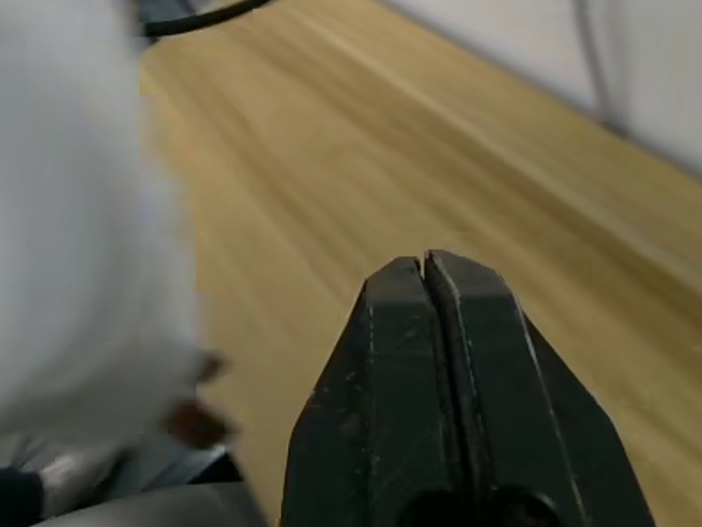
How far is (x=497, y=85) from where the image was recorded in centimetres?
47.5

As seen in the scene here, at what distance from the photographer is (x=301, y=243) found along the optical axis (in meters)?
0.46

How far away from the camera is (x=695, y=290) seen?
34.6cm

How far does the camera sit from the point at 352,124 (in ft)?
1.66

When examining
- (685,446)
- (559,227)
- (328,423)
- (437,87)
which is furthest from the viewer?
(437,87)

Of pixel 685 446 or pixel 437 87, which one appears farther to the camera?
pixel 437 87

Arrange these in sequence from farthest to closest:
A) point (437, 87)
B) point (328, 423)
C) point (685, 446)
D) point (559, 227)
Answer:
point (437, 87) > point (559, 227) > point (685, 446) > point (328, 423)

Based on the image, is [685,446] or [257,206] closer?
[685,446]

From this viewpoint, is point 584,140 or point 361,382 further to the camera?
point 584,140

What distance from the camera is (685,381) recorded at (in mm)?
324

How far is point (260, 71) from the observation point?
0.59m

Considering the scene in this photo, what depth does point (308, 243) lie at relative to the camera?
0.46m

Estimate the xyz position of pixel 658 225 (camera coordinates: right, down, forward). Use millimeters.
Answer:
(167, -20, 372)

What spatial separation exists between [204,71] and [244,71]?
4.7 centimetres

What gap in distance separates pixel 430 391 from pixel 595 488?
0.02 m

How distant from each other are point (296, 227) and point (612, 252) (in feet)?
0.67

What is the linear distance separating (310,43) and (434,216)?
0.773 feet

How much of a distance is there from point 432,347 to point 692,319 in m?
0.31

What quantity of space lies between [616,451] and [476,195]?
1.216 ft

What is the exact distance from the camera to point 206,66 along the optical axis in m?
0.62

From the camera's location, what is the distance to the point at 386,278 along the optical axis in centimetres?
8.7

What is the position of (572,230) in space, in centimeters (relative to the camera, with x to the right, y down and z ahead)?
(12.5, -1.8, 39.0)

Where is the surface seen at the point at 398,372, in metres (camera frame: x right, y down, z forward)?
(0.005, 0.011, 0.070)
